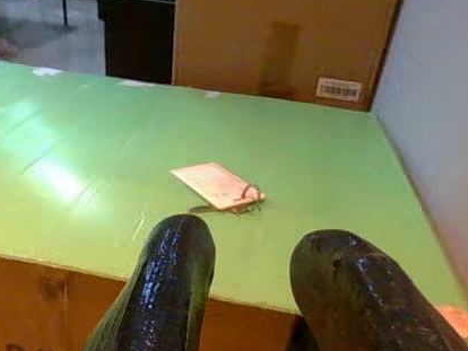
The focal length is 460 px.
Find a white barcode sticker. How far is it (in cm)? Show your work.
Location: (340, 90)
Opposite edges: (316, 86), (362, 93)
Apparent size = √((362 - 316)² + (93 - 86)²) = 47 px
True size ≈ 7.3 cm
Depth = focal length · true size / apparent size = 460 · 7.3 / 47 = 71.4 cm
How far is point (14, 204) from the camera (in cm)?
36.2
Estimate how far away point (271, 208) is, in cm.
40.1
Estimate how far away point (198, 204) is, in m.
0.390
